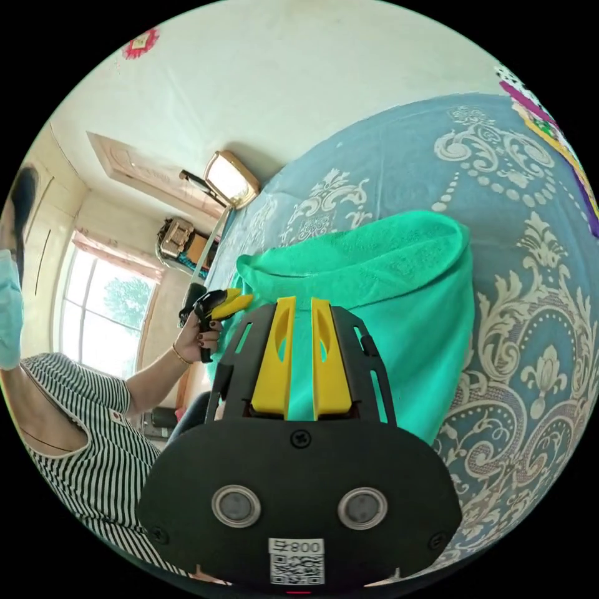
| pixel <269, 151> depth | 708 millimeters |
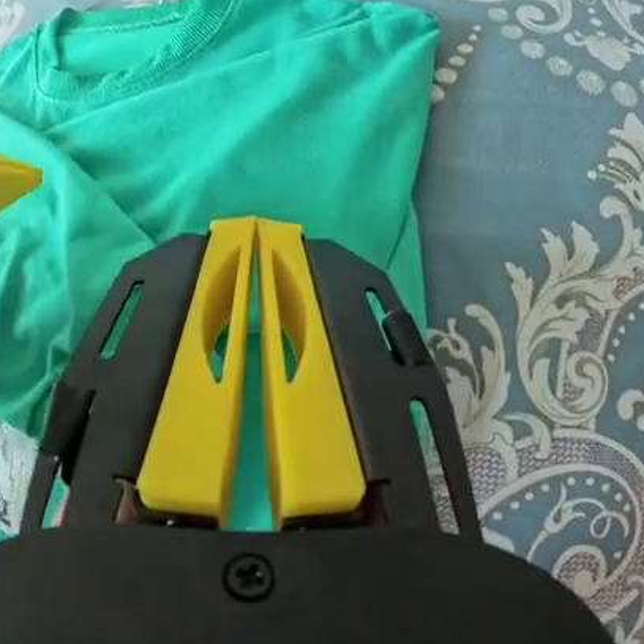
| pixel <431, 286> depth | 239 millimeters |
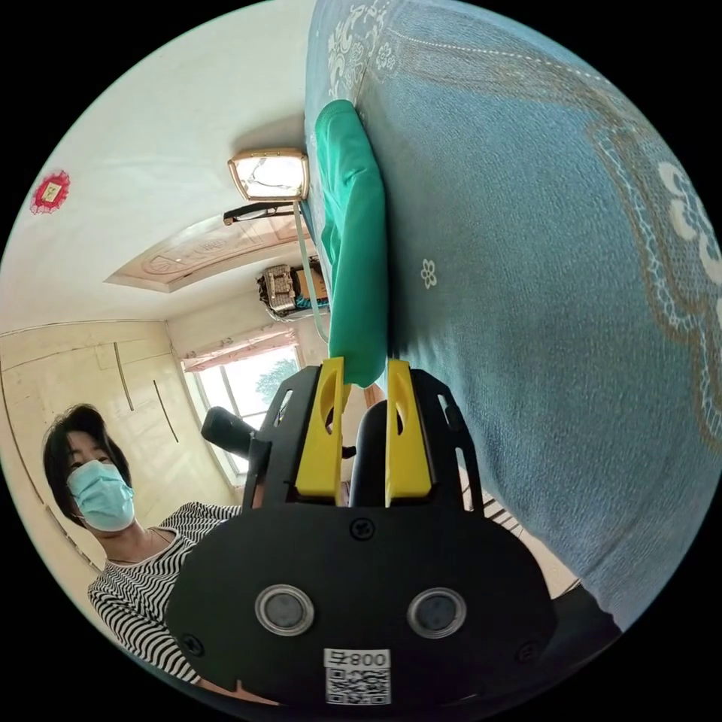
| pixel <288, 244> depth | 2096 millimeters |
